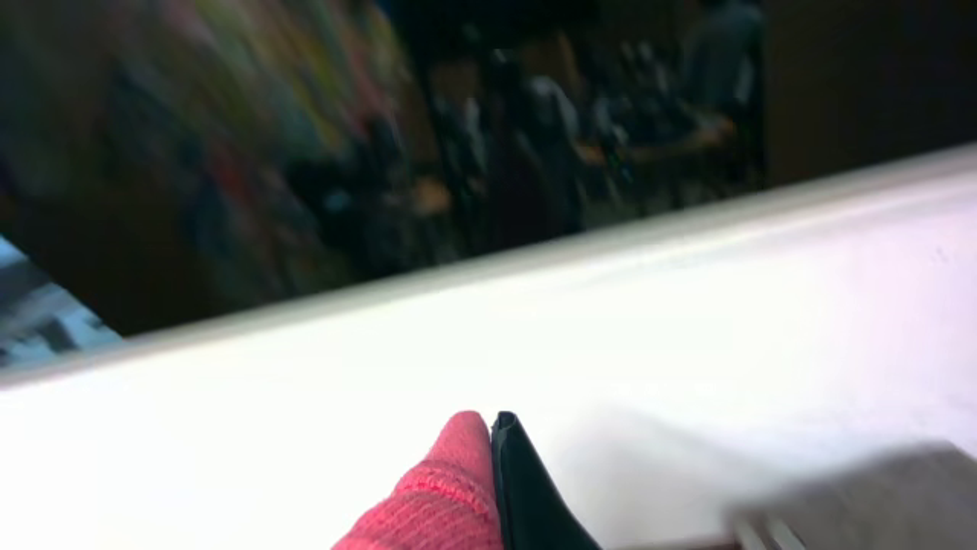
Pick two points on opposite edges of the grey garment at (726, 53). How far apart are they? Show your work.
True size: about 6.0 cm
Edge pixels: (684, 46), (750, 58)
Size in the image = sqrt((750 - 684)^2 + (58 - 46)^2) = 67 px
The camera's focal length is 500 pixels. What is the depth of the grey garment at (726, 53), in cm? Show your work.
Depth = focal length * true size / size in the image = 500 * 6.0 / 67 = 44.8 cm
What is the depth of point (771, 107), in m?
0.455
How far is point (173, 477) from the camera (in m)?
0.570
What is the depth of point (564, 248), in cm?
48.6
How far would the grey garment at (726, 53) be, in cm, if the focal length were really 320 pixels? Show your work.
Depth = focal length * true size / size in the image = 320 * 6.0 / 67 = 28.7 cm
